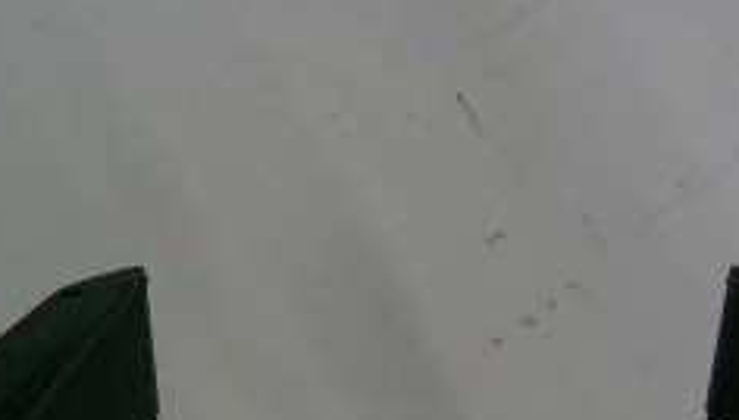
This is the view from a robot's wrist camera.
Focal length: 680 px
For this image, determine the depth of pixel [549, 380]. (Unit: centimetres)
It's 20.6 centimetres away.
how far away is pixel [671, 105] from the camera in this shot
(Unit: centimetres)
It's 21.8 centimetres away.
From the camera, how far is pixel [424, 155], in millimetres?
213 millimetres or so.
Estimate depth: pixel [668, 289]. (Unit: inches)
Roughly 8.3 inches.
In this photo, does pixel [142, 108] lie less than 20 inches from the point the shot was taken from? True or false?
True.
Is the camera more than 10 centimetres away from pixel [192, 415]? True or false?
True.
